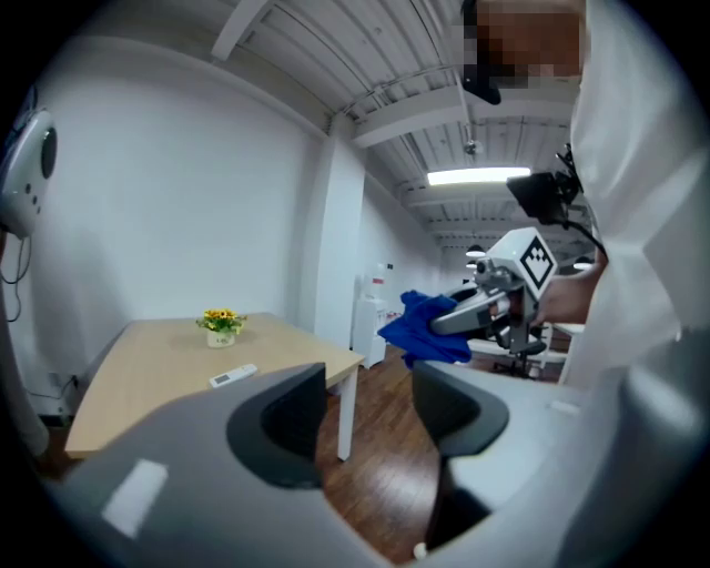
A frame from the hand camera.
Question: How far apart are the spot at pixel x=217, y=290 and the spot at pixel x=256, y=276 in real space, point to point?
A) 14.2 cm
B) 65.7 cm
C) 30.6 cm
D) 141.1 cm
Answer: C)

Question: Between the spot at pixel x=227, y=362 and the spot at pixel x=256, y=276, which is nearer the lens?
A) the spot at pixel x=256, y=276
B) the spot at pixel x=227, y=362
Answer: B)

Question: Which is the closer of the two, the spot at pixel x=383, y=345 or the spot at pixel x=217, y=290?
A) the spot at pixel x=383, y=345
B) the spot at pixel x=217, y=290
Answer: B)

